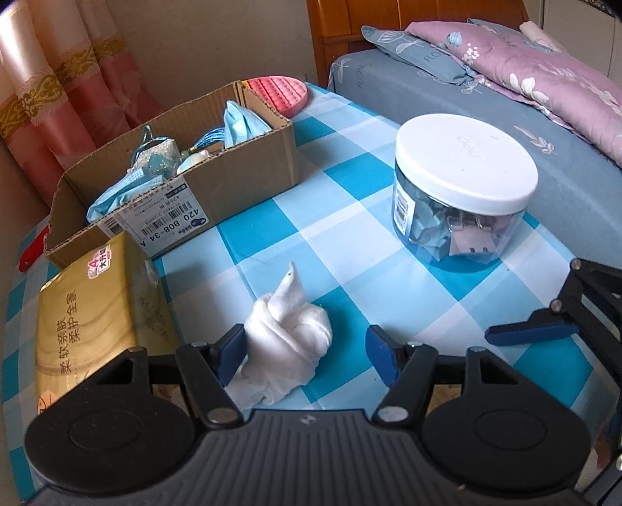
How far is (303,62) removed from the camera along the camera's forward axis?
3.263 feet

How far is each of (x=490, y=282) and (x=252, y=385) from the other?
0.551 ft

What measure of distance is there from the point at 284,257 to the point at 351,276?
0.051 meters

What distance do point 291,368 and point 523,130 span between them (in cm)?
70.6

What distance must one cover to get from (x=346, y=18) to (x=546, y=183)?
85.3 cm

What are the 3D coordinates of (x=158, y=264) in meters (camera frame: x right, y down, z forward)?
(-0.128, 0.002, 0.225)

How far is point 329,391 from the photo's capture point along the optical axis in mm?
152

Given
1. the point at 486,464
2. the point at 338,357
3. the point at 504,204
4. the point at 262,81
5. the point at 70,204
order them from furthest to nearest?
1. the point at 262,81
2. the point at 70,204
3. the point at 338,357
4. the point at 504,204
5. the point at 486,464

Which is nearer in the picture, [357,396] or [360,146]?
[357,396]

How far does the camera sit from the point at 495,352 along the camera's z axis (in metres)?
0.146

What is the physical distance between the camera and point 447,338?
158 millimetres

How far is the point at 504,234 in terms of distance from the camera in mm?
159

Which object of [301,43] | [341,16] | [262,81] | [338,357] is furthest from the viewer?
[301,43]

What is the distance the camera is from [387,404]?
64mm

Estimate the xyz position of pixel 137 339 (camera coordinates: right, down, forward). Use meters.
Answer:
(-0.083, 0.038, 0.121)

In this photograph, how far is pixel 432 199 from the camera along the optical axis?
15.2 cm

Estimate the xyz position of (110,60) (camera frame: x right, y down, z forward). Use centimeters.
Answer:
(-46.8, -48.0, 44.1)

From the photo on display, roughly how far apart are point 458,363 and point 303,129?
31.3 cm

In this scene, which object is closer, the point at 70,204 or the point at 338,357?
the point at 338,357

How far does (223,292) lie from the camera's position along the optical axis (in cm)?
20.0

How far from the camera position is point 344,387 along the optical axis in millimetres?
152

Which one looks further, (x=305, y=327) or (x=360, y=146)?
(x=360, y=146)

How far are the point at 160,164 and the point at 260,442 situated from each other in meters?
0.288
